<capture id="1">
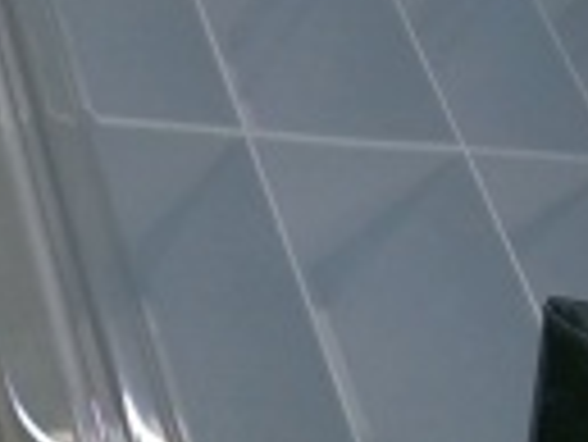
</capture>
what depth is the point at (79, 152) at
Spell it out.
Twelve centimetres
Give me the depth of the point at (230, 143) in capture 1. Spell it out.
Eighteen centimetres
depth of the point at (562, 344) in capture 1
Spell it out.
Nine centimetres
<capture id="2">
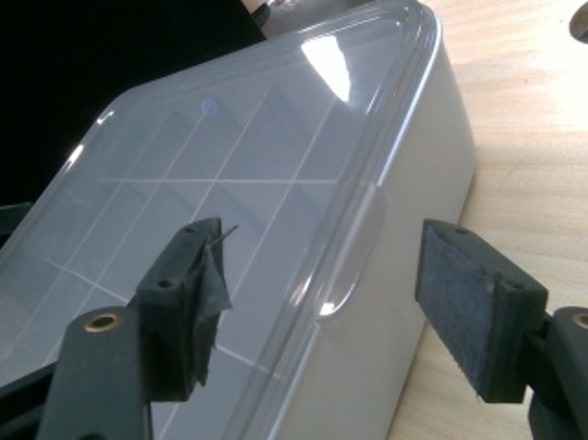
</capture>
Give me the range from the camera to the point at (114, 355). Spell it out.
Six centimetres
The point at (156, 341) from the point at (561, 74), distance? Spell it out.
Twenty-three centimetres
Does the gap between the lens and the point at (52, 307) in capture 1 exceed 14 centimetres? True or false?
False
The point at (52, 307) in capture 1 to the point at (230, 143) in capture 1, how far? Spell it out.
Eight centimetres
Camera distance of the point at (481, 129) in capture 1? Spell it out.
Twenty-three centimetres
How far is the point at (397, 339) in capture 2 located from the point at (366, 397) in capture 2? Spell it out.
Three centimetres
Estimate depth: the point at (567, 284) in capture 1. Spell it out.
Twenty-two centimetres
